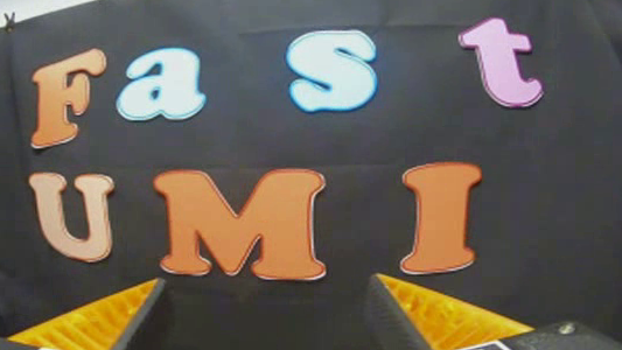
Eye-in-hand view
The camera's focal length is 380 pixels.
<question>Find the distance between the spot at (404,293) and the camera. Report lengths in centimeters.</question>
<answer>The range from the camera to the spot at (404,293) is 13.0cm.</answer>
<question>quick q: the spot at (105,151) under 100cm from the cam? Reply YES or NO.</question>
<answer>YES</answer>
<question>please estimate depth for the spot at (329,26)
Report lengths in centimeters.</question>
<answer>The distance from the camera to the spot at (329,26) is 69.6cm.</answer>
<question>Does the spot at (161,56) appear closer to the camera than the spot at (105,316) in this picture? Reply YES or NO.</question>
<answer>NO</answer>
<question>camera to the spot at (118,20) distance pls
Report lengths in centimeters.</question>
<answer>The spot at (118,20) lies at roughly 72.8cm from the camera.</answer>
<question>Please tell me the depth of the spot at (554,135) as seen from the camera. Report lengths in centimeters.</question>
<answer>The estimated depth of the spot at (554,135) from the camera is 67.1cm.</answer>
